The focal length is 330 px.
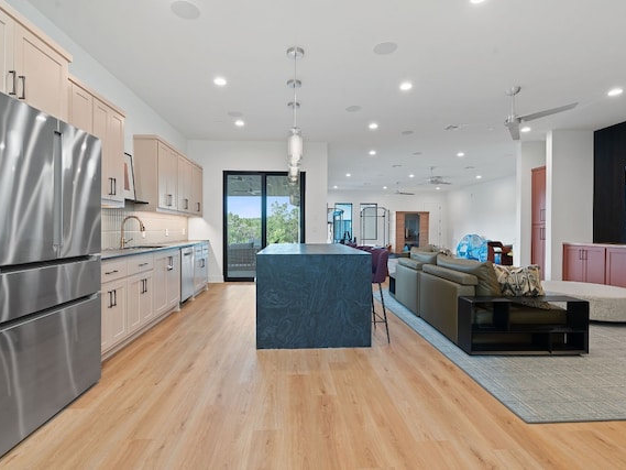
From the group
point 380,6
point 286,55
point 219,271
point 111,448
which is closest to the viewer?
point 111,448

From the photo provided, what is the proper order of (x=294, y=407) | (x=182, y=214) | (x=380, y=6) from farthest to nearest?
(x=182, y=214), (x=380, y=6), (x=294, y=407)

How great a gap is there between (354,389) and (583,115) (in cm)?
593

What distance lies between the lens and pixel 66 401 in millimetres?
2094

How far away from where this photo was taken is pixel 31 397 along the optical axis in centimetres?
180

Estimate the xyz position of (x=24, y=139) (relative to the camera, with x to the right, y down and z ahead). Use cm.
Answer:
(-153, -51, 175)

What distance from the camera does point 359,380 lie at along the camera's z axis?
2.55 m

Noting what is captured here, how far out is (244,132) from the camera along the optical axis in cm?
646

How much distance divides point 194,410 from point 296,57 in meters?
3.41

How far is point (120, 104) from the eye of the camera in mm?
4292

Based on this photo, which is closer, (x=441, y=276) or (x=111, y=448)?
(x=111, y=448)

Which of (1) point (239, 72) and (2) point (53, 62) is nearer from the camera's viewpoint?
(2) point (53, 62)

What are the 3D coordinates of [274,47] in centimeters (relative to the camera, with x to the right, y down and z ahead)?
(-40, -192, 342)

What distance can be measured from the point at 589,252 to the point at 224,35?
6506 mm

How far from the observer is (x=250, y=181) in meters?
7.20

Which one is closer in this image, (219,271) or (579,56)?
(579,56)

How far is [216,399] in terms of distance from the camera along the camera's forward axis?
2.27m

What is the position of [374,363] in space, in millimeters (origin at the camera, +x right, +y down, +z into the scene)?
(529, 1105, 2870)

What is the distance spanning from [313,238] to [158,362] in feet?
15.0

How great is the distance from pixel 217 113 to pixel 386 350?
441 centimetres

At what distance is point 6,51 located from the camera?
78.6 inches

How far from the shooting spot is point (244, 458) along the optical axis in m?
1.68

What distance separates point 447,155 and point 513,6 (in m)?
5.90
